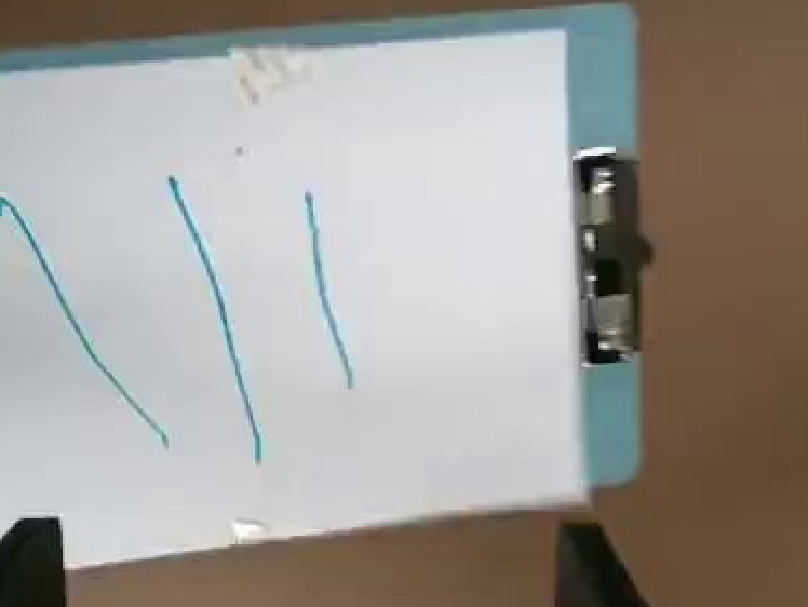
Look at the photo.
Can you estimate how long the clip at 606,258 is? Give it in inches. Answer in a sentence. Taking its longest dimension, the clip at 606,258 measures about 3.8 inches.
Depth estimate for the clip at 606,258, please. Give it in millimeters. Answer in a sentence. The clip at 606,258 sits 377 millimeters from the camera.
